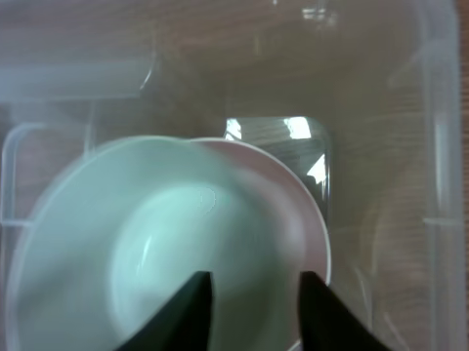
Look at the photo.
How far do the fingertips need to slide left or right to match up with the container located at (315, 78)? Round it. 4 centimeters to the right
what's the forward distance to the container located at (315, 78) from the fingertips along the approach axis
Round it. 15 centimeters
